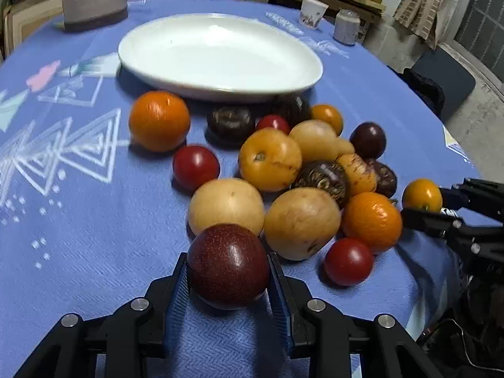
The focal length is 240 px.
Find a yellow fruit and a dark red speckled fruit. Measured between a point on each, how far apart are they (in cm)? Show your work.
Yellow fruit: pixel (420, 194), depth ≈ 14.1 cm
Dark red speckled fruit: pixel (228, 264), depth ≈ 9.5 cm
Difference in the image plane ≈ 15.0 cm
Depth difference = 14.1 − 9.5 = 4.6 cm
Total distance = √(difference in the image plane² + depth difference²) = √(15.0² + 4.6²) = 15.7 cm
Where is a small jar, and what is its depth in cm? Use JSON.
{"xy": [346, 25], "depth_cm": 43.4}
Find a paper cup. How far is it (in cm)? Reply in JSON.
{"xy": [312, 12], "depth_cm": 45.8}
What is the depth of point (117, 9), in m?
0.357
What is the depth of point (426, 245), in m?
0.167
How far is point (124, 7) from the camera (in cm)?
37.1
